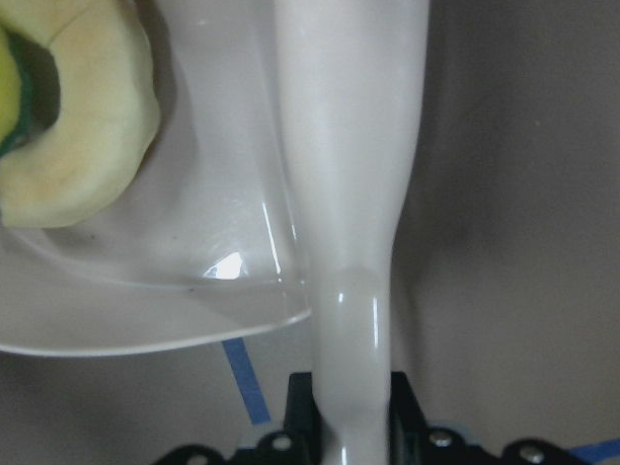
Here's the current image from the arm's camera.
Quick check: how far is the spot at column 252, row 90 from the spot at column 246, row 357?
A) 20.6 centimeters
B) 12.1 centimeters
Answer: B
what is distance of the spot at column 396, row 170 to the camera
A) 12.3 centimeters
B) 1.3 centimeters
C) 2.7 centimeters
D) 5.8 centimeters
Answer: A
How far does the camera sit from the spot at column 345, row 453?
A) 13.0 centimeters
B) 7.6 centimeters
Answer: A
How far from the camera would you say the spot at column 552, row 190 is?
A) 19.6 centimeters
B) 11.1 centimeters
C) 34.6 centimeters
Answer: A
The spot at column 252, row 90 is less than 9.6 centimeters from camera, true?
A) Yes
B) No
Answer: B
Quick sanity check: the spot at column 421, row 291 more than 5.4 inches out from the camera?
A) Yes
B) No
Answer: A
